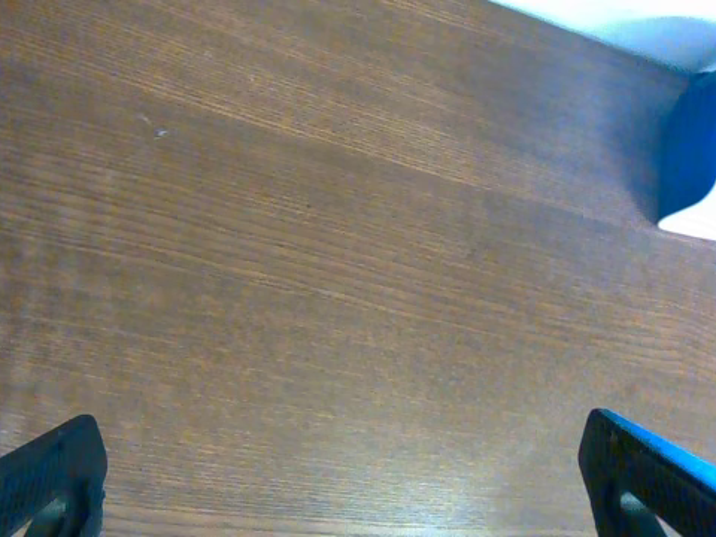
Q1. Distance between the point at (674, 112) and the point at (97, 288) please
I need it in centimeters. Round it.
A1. Roughly 45 cm.

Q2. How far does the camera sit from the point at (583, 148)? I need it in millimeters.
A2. About 387 mm from the camera.

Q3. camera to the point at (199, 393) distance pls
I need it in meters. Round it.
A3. 0.30 m, roughly.

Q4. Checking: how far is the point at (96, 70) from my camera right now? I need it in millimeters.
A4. Somewhere near 300 mm.

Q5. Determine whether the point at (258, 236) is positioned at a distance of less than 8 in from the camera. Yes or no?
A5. No

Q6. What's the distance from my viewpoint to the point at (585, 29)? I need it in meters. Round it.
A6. 0.39 m or so.

